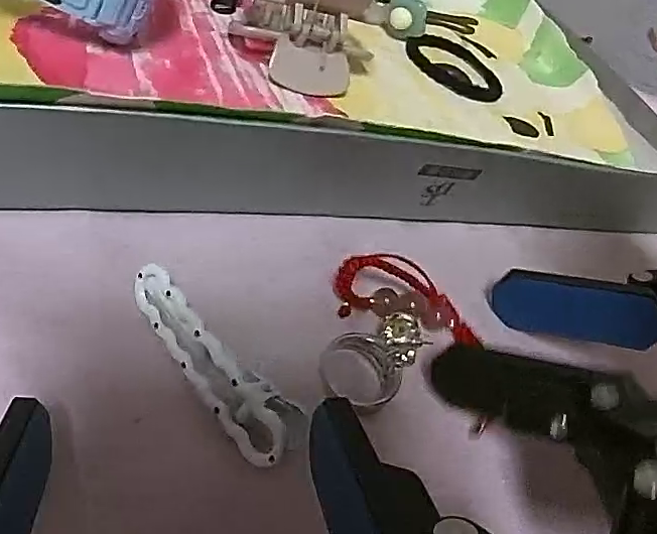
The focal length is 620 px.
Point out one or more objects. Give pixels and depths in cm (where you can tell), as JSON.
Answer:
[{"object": "black hair tie", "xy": [451, 70]}, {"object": "shallow grey tray", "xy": [271, 167], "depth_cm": 16.6}, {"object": "flower hair tie", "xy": [403, 11]}, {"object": "white hair clip", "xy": [208, 362], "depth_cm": 14.3}, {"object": "key ring", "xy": [384, 327]}]

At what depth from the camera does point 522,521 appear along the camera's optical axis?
0.15 metres

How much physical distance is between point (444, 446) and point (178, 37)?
187 mm

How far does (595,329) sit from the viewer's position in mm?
181

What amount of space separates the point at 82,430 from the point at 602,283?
150 millimetres

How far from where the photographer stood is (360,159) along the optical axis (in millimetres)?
173

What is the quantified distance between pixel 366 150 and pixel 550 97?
21.9 centimetres

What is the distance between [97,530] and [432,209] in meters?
0.14

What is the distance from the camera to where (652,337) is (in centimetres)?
17.2

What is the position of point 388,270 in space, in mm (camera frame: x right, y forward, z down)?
(18, 185, 1)

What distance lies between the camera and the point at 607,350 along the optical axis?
0.21 m

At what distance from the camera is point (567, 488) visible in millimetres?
160

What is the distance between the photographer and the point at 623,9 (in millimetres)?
1068

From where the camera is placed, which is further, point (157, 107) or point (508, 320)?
point (508, 320)

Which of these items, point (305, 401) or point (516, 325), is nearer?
point (305, 401)

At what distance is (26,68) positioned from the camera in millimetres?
189

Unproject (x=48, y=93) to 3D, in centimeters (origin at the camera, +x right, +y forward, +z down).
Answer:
(-6.2, 12.7, -4.0)

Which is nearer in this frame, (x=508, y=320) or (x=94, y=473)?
(x=94, y=473)
